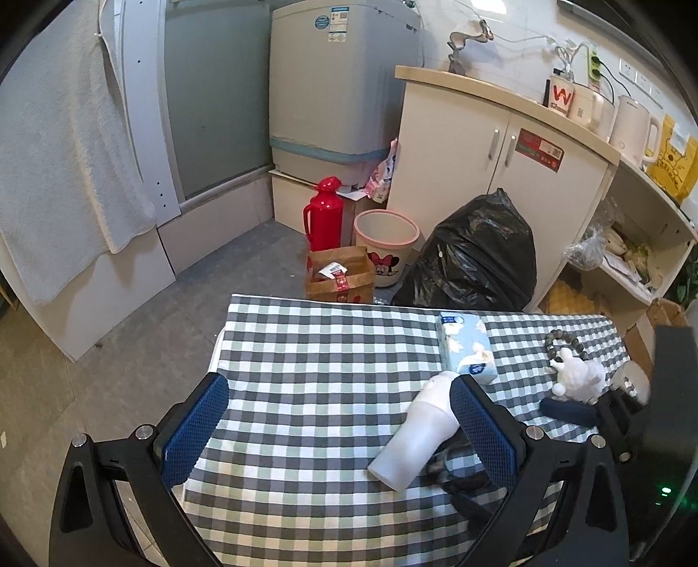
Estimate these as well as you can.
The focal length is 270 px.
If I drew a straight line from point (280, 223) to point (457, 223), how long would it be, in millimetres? ~890 mm
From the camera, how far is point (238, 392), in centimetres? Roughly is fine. ~21 cm
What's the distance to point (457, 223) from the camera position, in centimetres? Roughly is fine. ~75 cm
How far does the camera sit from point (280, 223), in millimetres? ~1321 mm
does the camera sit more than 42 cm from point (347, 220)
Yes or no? yes
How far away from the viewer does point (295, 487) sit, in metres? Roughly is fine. ~0.16 m
